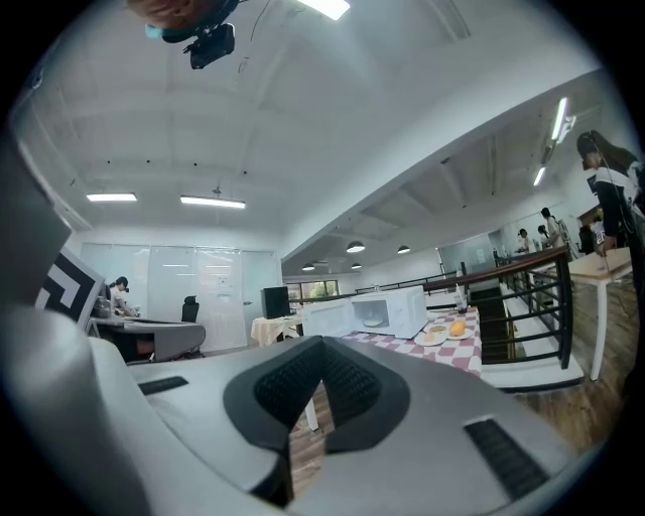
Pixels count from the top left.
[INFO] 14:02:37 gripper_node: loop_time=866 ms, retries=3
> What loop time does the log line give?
866 ms
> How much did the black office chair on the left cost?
The photo can't show that.
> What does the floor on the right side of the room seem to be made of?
It seems to be made of wood or wood-look planks.
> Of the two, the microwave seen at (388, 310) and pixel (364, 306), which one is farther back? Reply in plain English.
From the camera's viewpoint, the farther of the microwave seen at (388, 310) and pixel (364, 306) is pixel (364, 306).
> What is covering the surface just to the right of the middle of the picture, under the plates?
It is a checked cloth in pinkish-red and white.
